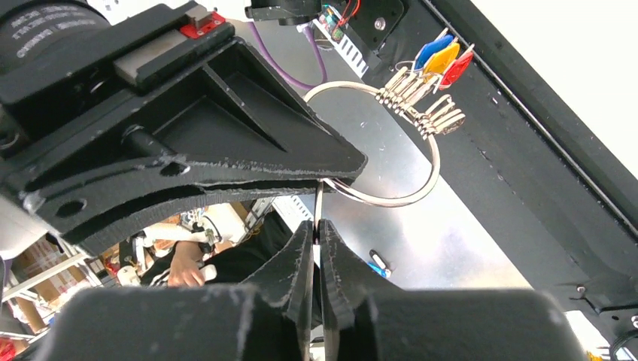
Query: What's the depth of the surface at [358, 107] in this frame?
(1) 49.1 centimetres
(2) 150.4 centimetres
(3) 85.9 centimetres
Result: 1
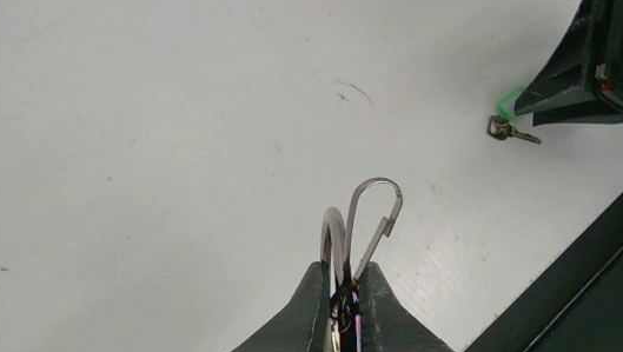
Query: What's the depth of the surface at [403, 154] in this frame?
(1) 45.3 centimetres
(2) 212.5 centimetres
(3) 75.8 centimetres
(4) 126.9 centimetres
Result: 1
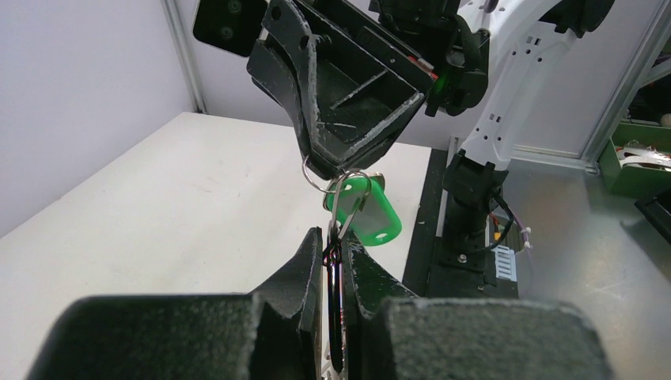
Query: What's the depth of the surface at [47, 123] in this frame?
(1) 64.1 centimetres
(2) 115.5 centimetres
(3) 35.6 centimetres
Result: 1
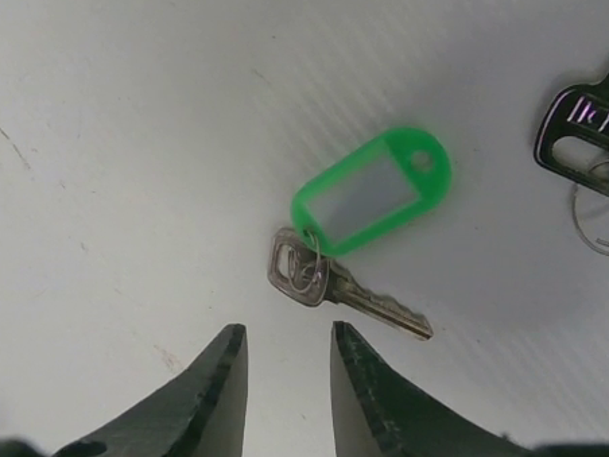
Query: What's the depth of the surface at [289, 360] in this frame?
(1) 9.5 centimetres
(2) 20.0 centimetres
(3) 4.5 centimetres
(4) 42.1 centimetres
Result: 2
